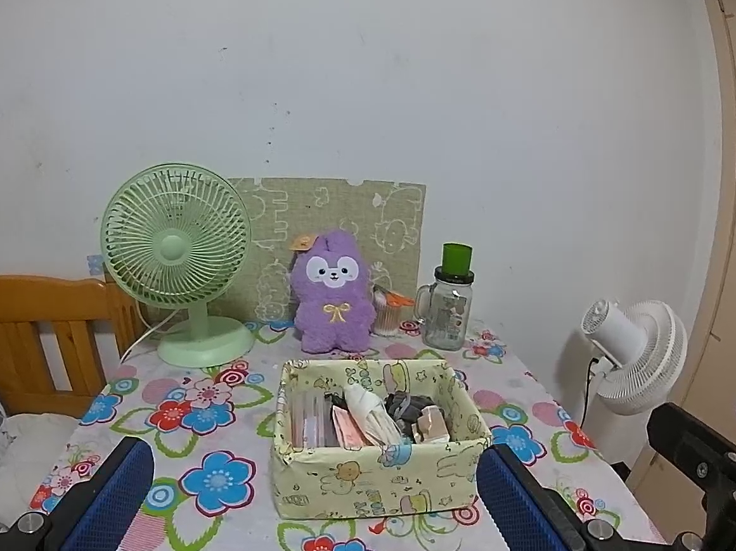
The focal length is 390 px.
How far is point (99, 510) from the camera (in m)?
0.074
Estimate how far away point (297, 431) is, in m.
0.384
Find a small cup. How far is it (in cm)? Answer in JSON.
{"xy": [387, 311], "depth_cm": 70.6}
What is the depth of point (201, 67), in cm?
57.5
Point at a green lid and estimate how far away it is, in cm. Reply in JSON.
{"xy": [457, 259], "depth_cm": 62.2}
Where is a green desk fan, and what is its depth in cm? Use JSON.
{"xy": [181, 273], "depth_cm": 51.2}
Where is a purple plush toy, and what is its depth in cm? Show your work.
Location: (332, 292)
Opposite edges: (294, 296), (369, 289)
Apparent span = sqrt((369 - 294)^2 + (296 - 289)^2) = 75 px
Physical span ≈ 13.0 cm
Distance = focal length * physical span / apparent span = 390 * 13.0 / 75 = 67.6 cm
